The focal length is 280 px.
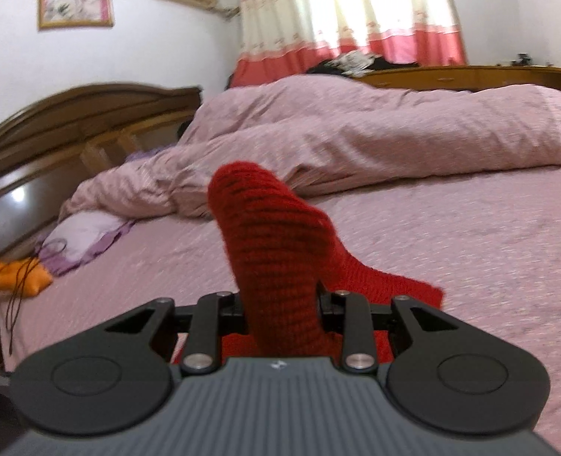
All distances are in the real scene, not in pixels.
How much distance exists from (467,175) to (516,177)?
140 mm

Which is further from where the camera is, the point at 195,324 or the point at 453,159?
the point at 453,159

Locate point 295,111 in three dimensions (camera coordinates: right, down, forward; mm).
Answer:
(60, -446, 998)

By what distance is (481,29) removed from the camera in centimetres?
158.2

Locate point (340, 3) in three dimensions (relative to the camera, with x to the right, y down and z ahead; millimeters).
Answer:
(609, -2225, 2036)

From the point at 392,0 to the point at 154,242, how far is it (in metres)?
2.793

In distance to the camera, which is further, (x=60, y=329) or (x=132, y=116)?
(x=132, y=116)

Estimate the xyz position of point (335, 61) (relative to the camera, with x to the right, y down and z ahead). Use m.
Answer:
(0.521, -1.574, 2.253)

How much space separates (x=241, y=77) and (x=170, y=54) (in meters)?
0.814

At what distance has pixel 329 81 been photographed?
1.023 metres

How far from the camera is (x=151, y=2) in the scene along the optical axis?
4.750 ft

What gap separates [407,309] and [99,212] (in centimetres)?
105.5

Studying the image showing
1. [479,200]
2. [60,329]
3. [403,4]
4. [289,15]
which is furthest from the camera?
[289,15]

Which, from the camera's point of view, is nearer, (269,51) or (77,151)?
(77,151)

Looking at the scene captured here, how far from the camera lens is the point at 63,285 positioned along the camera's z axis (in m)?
0.542

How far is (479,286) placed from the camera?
28.5cm

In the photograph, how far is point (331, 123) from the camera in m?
0.639

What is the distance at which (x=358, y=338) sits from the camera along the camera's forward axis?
68mm

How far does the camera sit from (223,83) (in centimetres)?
243.3

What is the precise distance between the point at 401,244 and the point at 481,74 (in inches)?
90.34

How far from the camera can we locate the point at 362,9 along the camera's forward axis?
2.002 metres

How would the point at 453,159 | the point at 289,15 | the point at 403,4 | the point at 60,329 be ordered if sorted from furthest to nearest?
the point at 289,15
the point at 403,4
the point at 453,159
the point at 60,329

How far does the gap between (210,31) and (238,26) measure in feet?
1.491
